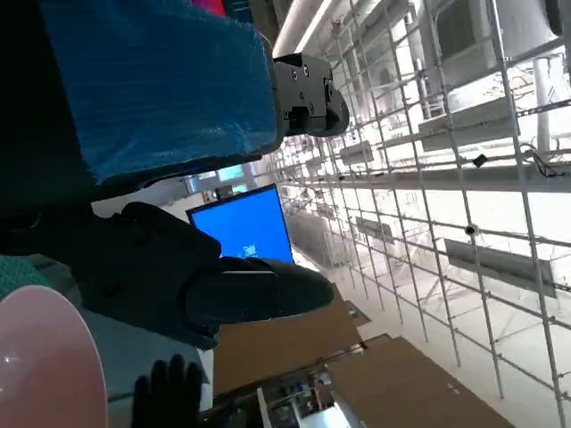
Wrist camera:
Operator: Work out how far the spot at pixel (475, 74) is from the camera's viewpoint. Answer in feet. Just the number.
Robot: 9.0
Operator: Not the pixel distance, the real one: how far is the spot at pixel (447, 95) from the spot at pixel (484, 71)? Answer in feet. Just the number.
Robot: 1.3
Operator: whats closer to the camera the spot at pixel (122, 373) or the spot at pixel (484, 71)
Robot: spot at pixel (122, 373)
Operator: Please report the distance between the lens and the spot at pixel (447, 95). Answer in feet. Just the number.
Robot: 9.9
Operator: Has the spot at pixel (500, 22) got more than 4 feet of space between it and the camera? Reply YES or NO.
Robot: YES
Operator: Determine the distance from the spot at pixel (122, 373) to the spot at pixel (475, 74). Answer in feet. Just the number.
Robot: 10.0
